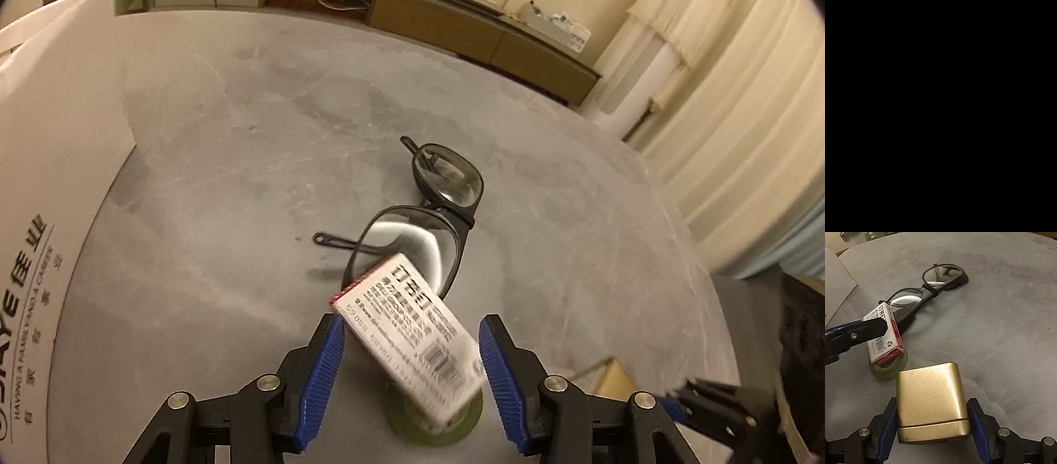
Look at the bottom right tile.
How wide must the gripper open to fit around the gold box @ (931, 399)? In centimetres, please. 4.5 cm
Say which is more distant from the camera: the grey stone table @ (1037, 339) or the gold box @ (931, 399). The grey stone table
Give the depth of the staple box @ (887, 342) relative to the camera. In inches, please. 6.2 in
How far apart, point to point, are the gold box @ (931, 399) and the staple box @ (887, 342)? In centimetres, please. 8.5 cm
